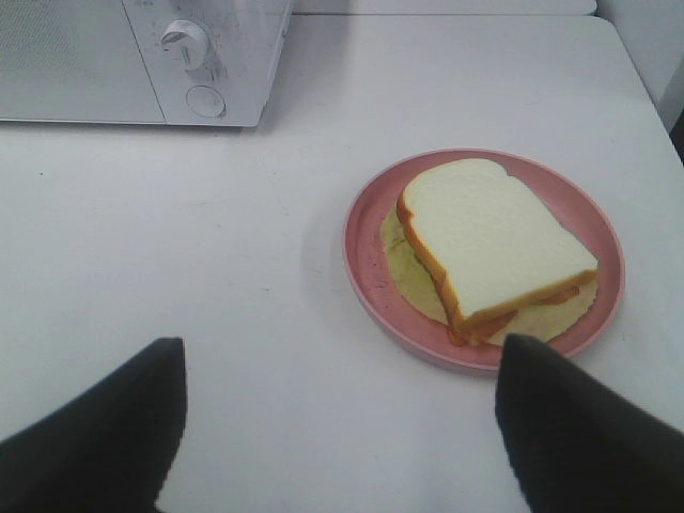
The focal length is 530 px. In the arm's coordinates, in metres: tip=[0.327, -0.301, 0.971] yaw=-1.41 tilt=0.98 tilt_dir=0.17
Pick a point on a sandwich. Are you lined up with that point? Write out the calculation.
Sandwich: pixel (494, 246)
Spot straight below the gripper: below the picture
Offset right in the picture ≈ 0.111 m
Offset up in the picture ≈ 0.167 m
Picture right, in the arm's axes = (cos(yaw), sin(yaw)) = (cos(-1.41), sin(-1.41)) = (0.160, -0.987)
Picture up, in the arm's axes = (-sin(yaw), cos(yaw)) = (0.987, 0.160)
Move = offset right × picture right + offset up × picture up = 0.111 × (0.160, -0.987) + 0.167 × (0.987, 0.160) = (0.183, -0.083) m
Goal = tip + move = (0.327, -0.301) + (0.183, -0.083) = (0.510, -0.384) m
Distance to move = √(0.183² + (-0.083)²) = 0.201 m
Lined up (within 0.02 m)? 0.201 ≥ 0.02, so no
